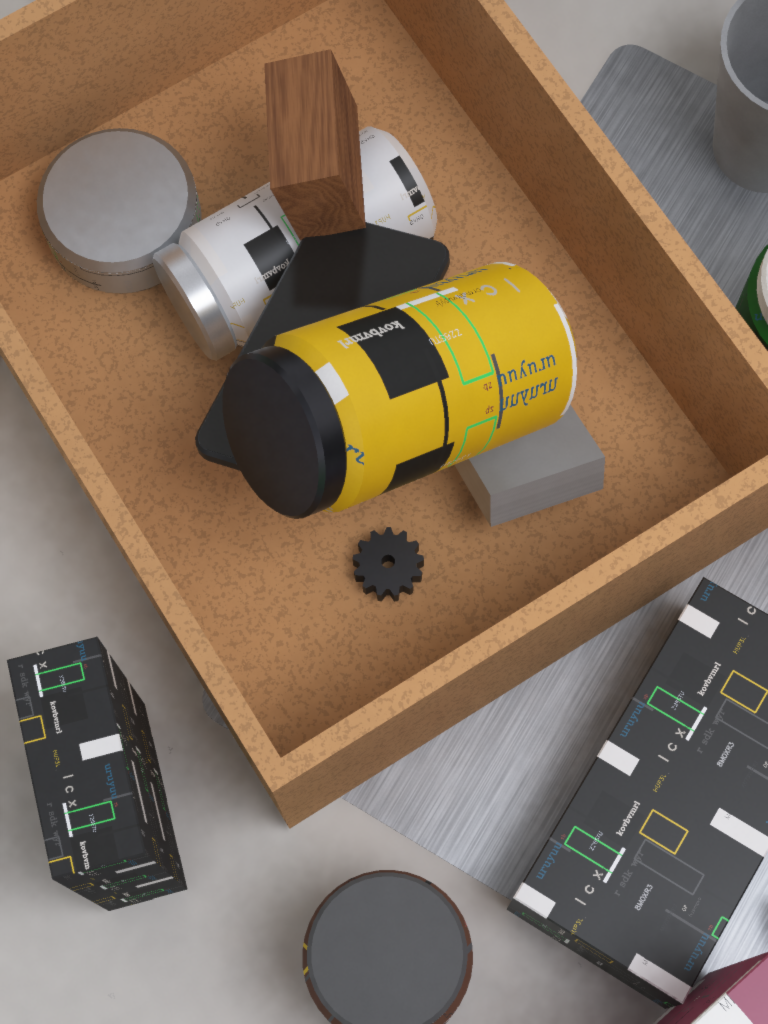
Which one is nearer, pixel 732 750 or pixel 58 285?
pixel 732 750

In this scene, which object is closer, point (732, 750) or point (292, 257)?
point (732, 750)

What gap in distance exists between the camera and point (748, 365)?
843mm

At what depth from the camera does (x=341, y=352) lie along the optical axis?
2.507 feet

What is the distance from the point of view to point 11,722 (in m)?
0.918

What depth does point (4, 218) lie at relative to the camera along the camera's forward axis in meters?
0.997

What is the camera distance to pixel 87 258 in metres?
0.951

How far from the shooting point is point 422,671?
800 millimetres

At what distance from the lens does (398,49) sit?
3.365 feet

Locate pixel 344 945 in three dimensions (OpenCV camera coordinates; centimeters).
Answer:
(-1.7, 18.8, 78.7)

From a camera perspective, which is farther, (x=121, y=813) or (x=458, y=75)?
(x=458, y=75)

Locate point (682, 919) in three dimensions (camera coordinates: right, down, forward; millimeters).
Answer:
(135, 185, 824)

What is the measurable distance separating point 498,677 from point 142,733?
172 millimetres

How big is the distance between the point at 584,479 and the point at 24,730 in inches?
12.03

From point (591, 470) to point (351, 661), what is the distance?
0.155m

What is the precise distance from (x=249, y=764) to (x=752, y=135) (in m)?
0.411

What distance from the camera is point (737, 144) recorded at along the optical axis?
37.68 inches
